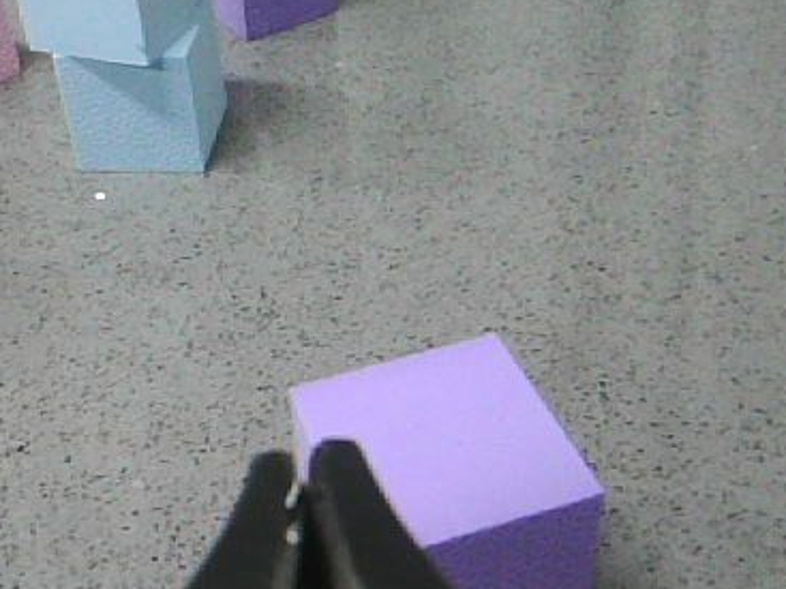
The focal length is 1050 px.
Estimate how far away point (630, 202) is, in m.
0.440
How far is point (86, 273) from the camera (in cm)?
42.8
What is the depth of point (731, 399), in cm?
34.9
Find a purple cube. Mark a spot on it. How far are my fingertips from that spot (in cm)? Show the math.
Where the fingertips would meet: at (324, 527), depth ≈ 11.7 cm
Purple cube: at (448, 480), depth ≈ 25.3 cm
Ahead = object depth − fingertip depth = 25.3 − 11.7 = 13.6 cm
Right of the fingertips ≈ 3.3 cm
Down from the fingertips ≈ 2.6 cm
Total distance = √(ahead² + right² + down²) = √(13.6² + 3.3² + 2.6²) = 14.2 cm
